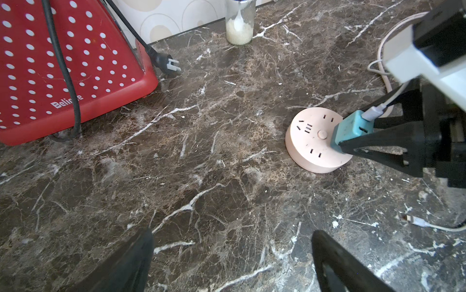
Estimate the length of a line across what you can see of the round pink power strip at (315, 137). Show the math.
Actual span ~ 10.3 cm
Opposite edges: (308, 108), (324, 172)
Span in pixels = sqrt((324 - 308)**2 + (172 - 108)**2) = 66 px
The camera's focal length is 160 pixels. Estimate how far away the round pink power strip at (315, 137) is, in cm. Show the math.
Depth = focal length * actual span / span in pixels = 160 * 10.3 / 66 = 25.0 cm
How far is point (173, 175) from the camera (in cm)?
27.1
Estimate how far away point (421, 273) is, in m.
0.212
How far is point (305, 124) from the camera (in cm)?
26.8
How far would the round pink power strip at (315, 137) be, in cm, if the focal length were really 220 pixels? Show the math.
Depth = focal length * actual span / span in pixels = 220 * 10.3 / 66 = 34.3 cm
